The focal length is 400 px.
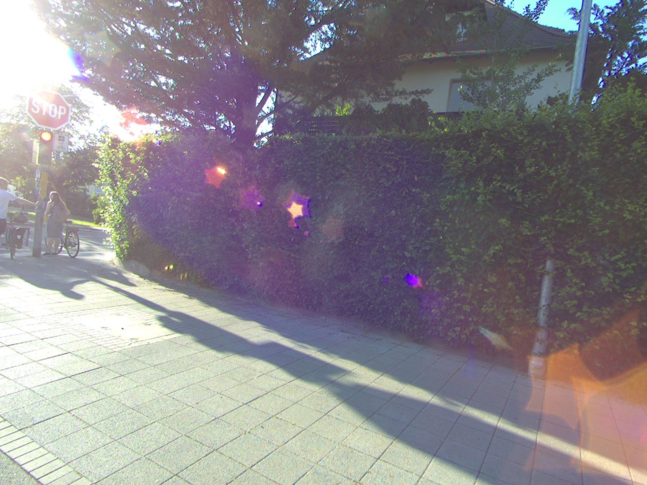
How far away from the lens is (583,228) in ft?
14.7

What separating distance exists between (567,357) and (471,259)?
5.03 ft

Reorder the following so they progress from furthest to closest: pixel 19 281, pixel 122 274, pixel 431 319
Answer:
pixel 122 274 → pixel 19 281 → pixel 431 319

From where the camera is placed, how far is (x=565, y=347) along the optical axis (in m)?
4.49

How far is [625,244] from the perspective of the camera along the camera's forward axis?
425 centimetres

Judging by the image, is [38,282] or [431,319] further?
[38,282]

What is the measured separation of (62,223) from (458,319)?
10529mm

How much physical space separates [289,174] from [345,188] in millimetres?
1047

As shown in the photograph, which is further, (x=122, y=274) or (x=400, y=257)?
(x=122, y=274)

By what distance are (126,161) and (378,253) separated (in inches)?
250

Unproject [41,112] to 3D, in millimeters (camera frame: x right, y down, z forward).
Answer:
(-6916, -3064, 10119)

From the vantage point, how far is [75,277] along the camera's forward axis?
26.7 ft

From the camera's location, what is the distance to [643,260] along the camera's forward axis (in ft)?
13.7

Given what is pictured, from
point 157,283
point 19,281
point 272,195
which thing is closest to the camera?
point 272,195

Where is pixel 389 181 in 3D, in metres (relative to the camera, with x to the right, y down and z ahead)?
(0.93, -0.83, 5.64)

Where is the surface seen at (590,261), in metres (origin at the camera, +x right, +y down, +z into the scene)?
(3.01, 0.21, 4.41)

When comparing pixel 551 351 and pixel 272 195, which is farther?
pixel 272 195

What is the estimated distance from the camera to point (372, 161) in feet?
19.0

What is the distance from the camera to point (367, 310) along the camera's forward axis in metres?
5.99

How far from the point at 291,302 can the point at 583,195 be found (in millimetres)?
4383

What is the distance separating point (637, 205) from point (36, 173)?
35.9 meters

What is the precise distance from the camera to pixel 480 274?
503 cm

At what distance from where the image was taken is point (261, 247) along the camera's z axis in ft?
22.7
